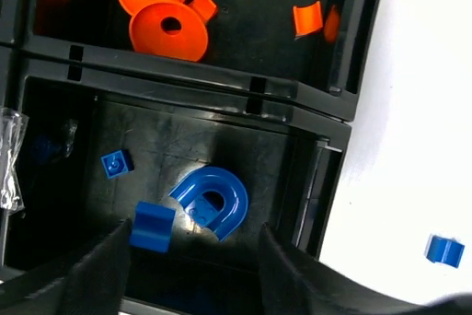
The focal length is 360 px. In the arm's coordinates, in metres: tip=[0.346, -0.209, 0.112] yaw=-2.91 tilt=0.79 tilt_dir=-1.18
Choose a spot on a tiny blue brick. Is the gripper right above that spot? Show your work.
Tiny blue brick: at (444, 250)
Where the gripper would land: (221, 198)
Error right in the picture ~ 0.145 m
Error up in the picture ~ -0.032 m
Picture right, in the arm's axes = (cos(yaw), sin(yaw)) = (cos(-2.91), sin(-2.91)) = (-0.973, -0.230)
Picture up, in the arm's axes = (-sin(yaw), cos(yaw)) = (0.230, -0.973)
Move = error right * picture right + error up * picture up = 0.145 * (-0.973, -0.230) + (-0.032) * (0.230, -0.973) = (-0.148, -0.002) m
Target = tip + move = (0.346, -0.209) + (-0.148, -0.002) = (0.198, -0.211) m
Distance to move = sqrt((-0.148)**2 + (-0.002)**2) = 0.148 m
Lined up (within 0.02 m)? 0.148 >= 0.02, so no
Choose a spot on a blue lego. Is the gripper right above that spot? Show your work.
Blue lego: at (222, 214)
Where the gripper would land: (221, 198)
Error right in the picture ~ 0.000 m
Error up in the picture ~ -0.011 m
Picture right, in the arm's axes = (cos(yaw), sin(yaw)) = (cos(-2.91), sin(-2.91)) = (-0.973, -0.230)
Picture up, in the arm's axes = (-sin(yaw), cos(yaw)) = (0.230, -0.973)
Move = error right * picture right + error up * picture up = 0.000 * (-0.973, -0.230) + (-0.011) * (0.230, -0.973) = (-0.003, 0.011) m
Target = tip + move = (0.346, -0.209) + (-0.003, 0.011) = (0.343, -0.198) m
Distance to move = sqrt((-0.003)**2 + 0.011**2) = 0.011 m
Lined up (within 0.02 m)? 0.011 < 0.02, so yes
